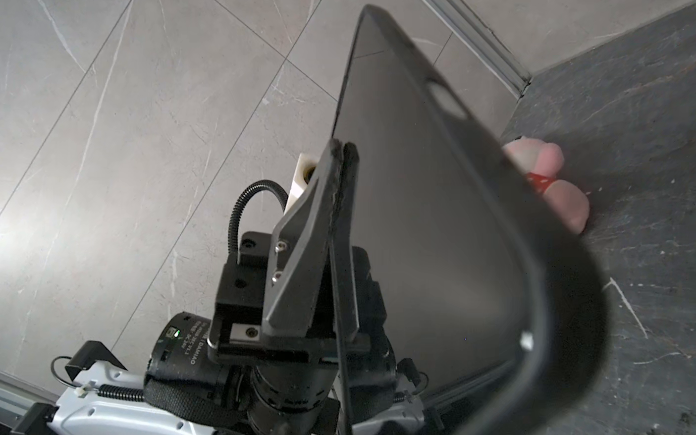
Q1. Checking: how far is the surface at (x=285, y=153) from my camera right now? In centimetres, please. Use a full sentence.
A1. The surface at (x=285, y=153) sits 66.3cm from the camera.

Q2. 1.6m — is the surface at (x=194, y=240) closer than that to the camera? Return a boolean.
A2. True

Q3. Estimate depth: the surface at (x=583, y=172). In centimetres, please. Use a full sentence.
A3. In camera coordinates, the surface at (x=583, y=172) has a depth of 43.8cm.

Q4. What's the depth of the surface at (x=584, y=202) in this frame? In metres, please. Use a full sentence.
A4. The camera is separated from the surface at (x=584, y=202) by 0.367m.

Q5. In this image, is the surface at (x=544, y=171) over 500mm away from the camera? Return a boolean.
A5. False

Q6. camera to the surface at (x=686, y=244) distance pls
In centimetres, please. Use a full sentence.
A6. The surface at (x=686, y=244) has a depth from the camera of 28.7cm.

